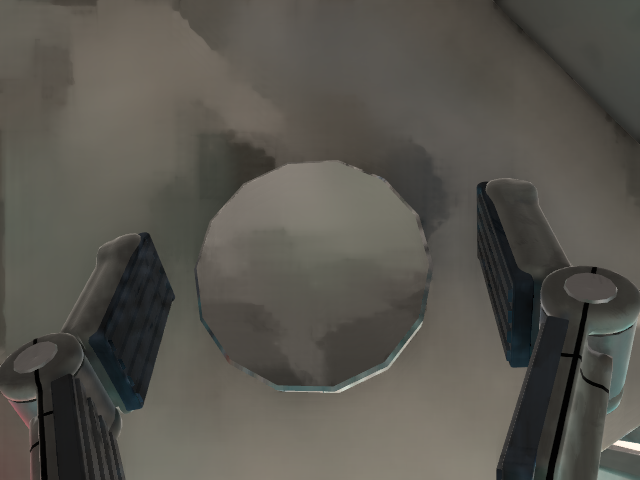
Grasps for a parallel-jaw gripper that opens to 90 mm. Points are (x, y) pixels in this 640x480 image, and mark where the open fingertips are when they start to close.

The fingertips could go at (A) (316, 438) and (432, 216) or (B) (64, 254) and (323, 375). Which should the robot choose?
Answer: A

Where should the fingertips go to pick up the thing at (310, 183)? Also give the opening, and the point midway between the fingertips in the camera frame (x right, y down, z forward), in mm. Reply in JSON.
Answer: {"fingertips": [[208, 368], [441, 225]], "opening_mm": 76, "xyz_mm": [2, 16, 138]}

